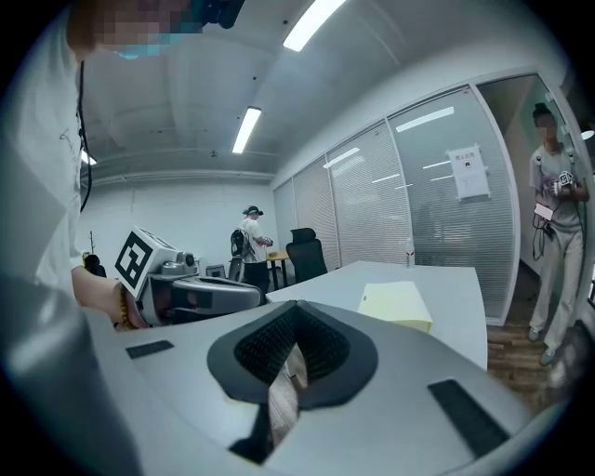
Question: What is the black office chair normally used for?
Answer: It is used for sitting on, usually at a desk.

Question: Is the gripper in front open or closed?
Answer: It looks open.

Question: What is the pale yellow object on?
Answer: On the white table.

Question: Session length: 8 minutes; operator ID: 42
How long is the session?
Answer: The session is 8 minutes long.

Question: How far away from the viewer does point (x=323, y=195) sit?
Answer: That's 7.6 ft.

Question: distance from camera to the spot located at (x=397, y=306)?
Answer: Its depth is about 1.4 ft.

